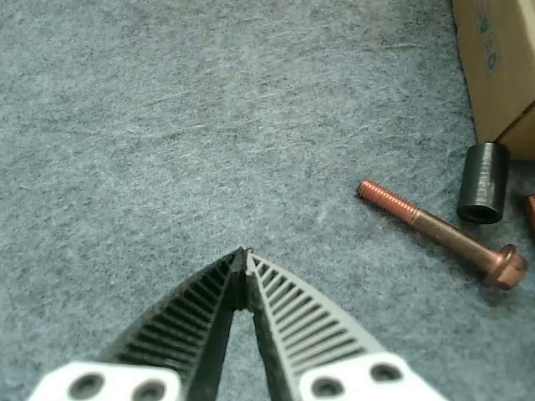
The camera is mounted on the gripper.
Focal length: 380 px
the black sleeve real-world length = 1.5 inches.
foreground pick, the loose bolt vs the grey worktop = The loose bolt.
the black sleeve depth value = 6.6 inches.
